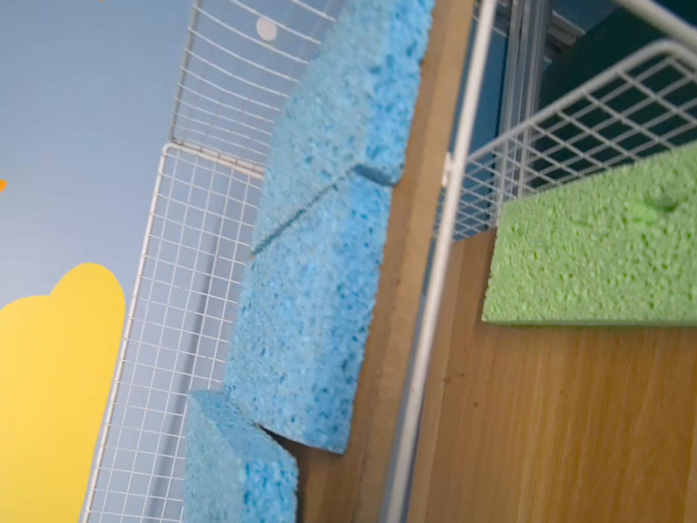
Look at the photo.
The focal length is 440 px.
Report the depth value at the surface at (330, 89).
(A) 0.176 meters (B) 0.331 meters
A
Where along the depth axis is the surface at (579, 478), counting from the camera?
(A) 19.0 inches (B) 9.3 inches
B
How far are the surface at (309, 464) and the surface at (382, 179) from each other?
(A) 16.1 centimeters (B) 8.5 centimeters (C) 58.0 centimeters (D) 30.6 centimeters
B
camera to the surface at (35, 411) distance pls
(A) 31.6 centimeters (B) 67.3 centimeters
A
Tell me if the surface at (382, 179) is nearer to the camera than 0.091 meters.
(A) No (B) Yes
A
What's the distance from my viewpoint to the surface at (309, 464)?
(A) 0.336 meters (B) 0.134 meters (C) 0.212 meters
B
